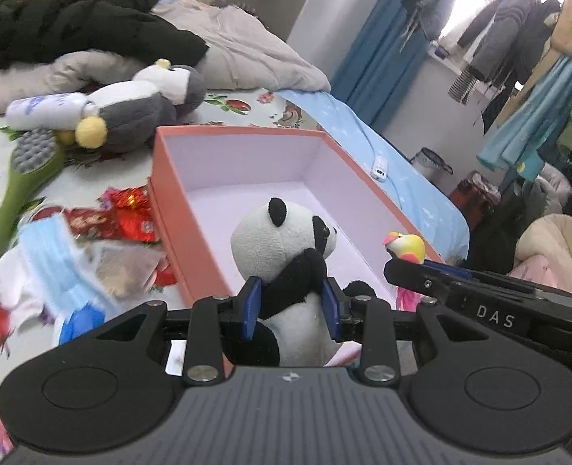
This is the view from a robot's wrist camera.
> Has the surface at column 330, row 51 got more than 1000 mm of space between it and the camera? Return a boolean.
true
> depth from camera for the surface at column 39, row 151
roughly 326 mm
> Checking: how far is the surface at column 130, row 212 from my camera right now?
roughly 374 mm
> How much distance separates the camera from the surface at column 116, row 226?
roughly 351 mm
